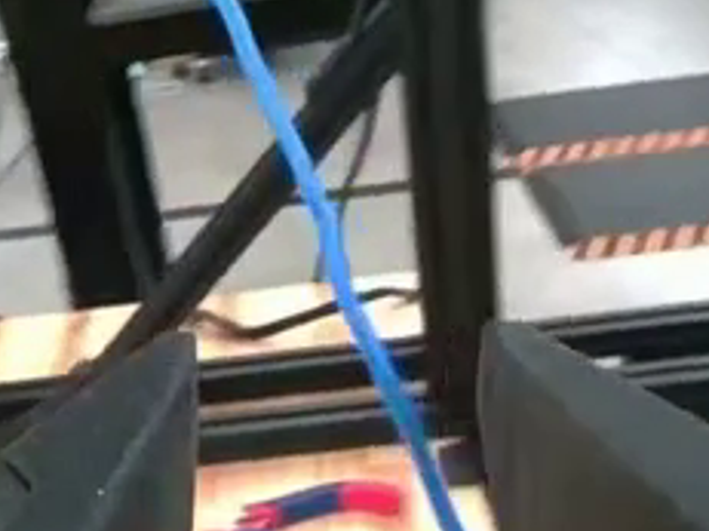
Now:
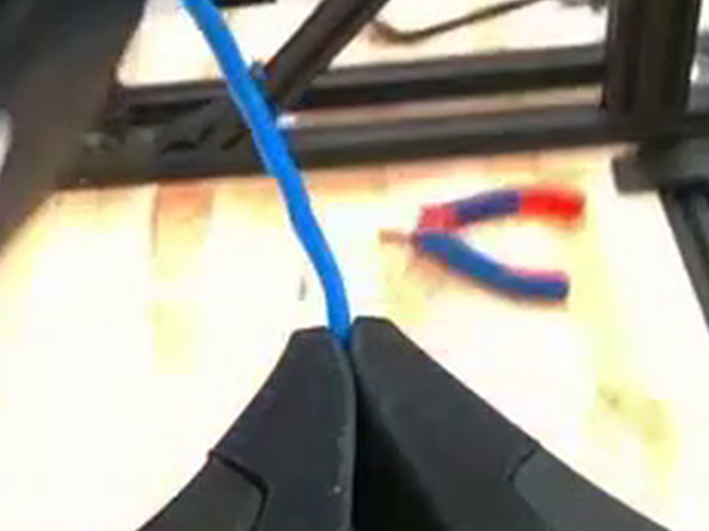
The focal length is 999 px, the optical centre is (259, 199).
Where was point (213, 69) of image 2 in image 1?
[55, 367]
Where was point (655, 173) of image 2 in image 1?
[477, 464]
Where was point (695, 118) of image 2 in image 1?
hidden
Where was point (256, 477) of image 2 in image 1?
on the gripper
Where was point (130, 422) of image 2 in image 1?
out of view
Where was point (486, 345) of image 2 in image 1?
out of view
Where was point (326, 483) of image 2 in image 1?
on the gripper
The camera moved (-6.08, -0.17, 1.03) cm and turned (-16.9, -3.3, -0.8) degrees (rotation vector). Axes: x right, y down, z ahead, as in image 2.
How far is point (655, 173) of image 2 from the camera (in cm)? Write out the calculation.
Same point in image 1: (477, 464)
Lens distortion: small
With the camera's turn undone = (477, 464) rotated by (16.9, 3.3, 0.8) degrees = (528, 168)
Shift in x = 528 - 655 = -127 px
Pixels from centre = 528 - 259 = 269 px
Depth = (focal length × move right - pixels from centre × move ahead) / shift = (999 × (-6.08) - 269 × 1.03) / (-127) = (-6073.92 - 277.07) / (-127) = -6350.99 / (-127) = 50.0 cm
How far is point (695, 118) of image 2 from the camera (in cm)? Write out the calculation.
Same point in image 1: hidden, so can't triangulate
Depth by eye ≈ 50.6 cm
